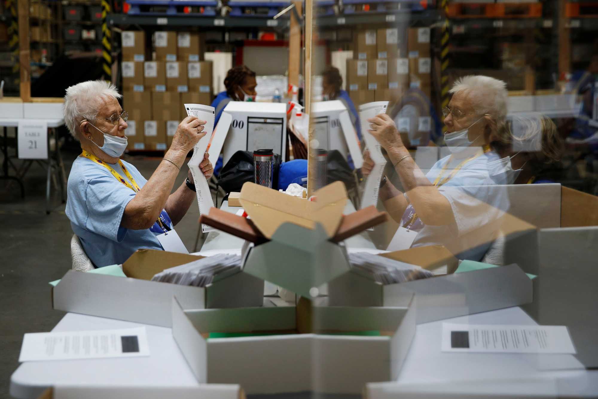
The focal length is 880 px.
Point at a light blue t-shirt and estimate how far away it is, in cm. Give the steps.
Location: (105, 213)
Endpoints: (79, 156), (125, 259)
Size in pixels = sqrt((125 - 79)**2 + (259 - 156)**2) = 113 px
True size ~ 34.2 cm
Depth = focal length * true size / size in pixels = 880 * 34.2 / 113 = 266.3 cm
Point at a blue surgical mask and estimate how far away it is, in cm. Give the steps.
Location: (112, 144)
Endpoints: (87, 122), (123, 150)
Size in pixels = sqrt((123 - 87)**2 + (150 - 122)**2) = 46 px
True size ~ 14.8 cm
Depth = focal length * true size / size in pixels = 880 * 14.8 / 46 = 283.1 cm
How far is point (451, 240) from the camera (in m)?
1.901
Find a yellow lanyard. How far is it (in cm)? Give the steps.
Location: (120, 178)
Endpoints: (83, 150), (169, 228)
Size in pixels = sqrt((169 - 83)**2 + (228 - 150)**2) = 116 px
True size ~ 37.0 cm
Depth = focal length * true size / size in pixels = 880 * 37.0 / 116 = 280.7 cm
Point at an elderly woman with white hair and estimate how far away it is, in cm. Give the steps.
Location: (117, 183)
Endpoints: (92, 80), (143, 247)
Size in pixels = sqrt((143 - 92)**2 + (247 - 80)**2) = 175 px
True size ~ 53.8 cm
Depth = focal length * true size / size in pixels = 880 * 53.8 / 175 = 270.5 cm
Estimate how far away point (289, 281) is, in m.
1.858
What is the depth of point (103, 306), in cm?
206.4
